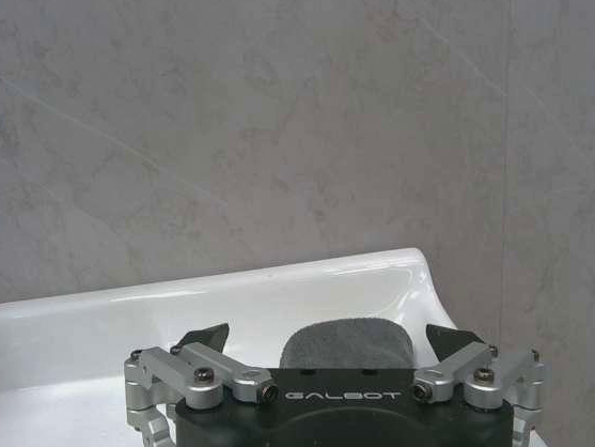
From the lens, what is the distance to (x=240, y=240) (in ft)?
1.12

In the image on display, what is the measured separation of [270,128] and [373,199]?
0.10 meters

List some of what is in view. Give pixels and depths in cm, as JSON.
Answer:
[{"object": "towel", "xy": [347, 345], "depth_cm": 24.7}]

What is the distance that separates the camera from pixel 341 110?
31.5 cm

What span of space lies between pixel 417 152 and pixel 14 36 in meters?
0.30

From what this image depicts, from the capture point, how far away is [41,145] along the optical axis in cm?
30.9

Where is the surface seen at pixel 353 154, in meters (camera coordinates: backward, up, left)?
(-0.325, 0.054, -0.043)

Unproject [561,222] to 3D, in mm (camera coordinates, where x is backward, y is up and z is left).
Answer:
(-353, 0, -230)

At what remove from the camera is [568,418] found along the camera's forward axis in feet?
1.38

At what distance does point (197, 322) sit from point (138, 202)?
104 millimetres

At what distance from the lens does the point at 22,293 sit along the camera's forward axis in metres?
0.34

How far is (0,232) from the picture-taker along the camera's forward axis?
32.6cm

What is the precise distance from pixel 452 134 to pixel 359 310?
0.514ft

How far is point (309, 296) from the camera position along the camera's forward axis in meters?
0.33

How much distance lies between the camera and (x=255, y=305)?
0.33 meters
